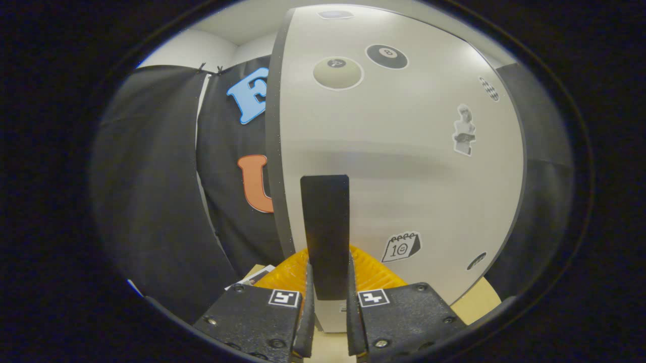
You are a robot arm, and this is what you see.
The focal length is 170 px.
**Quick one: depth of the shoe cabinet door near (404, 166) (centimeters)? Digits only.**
13.6

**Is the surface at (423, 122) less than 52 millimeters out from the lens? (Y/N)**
N.

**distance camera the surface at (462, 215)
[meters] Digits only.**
0.144

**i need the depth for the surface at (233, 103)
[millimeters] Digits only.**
667

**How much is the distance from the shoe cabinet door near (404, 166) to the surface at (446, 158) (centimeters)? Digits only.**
5.1

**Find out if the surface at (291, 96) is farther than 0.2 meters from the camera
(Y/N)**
N.

